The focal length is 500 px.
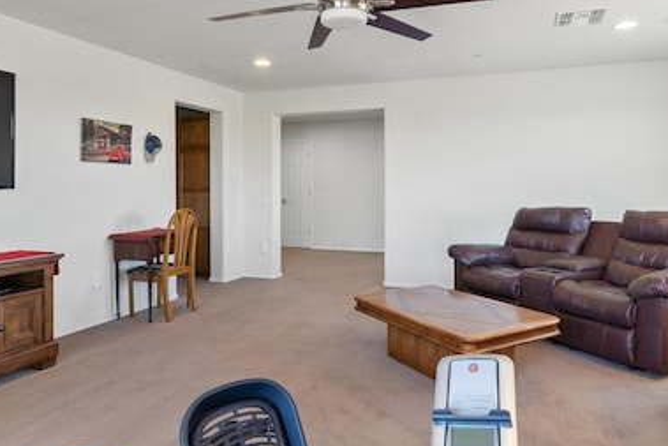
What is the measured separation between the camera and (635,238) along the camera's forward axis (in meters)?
3.88

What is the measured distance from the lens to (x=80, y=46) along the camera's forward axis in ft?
13.7

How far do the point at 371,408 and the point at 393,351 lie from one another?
771 mm

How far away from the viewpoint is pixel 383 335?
400 centimetres

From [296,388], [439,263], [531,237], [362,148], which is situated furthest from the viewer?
[362,148]

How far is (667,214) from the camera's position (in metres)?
3.75

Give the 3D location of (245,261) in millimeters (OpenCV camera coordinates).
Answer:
(-1137, 489, 6636)

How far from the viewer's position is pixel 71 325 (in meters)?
4.22

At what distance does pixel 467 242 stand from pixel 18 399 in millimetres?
4321

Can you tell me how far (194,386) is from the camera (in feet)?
10.1

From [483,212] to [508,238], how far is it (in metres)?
0.72

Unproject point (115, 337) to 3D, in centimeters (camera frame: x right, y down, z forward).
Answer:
(-171, 89, 408)

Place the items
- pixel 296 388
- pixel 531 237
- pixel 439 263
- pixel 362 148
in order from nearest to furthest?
pixel 296 388, pixel 531 237, pixel 439 263, pixel 362 148

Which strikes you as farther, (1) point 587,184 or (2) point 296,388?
(1) point 587,184

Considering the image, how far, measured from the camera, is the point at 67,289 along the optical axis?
4185 mm

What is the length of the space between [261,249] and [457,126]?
2.93m

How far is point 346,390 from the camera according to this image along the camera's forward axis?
2.98 metres

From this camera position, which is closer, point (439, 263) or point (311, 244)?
point (439, 263)

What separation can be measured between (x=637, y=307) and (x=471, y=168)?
2674 millimetres

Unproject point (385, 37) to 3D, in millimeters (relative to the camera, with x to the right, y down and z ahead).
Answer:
(429, -1530, 3981)

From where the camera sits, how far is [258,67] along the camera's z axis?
5.09 m

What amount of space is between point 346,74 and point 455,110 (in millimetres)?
1308
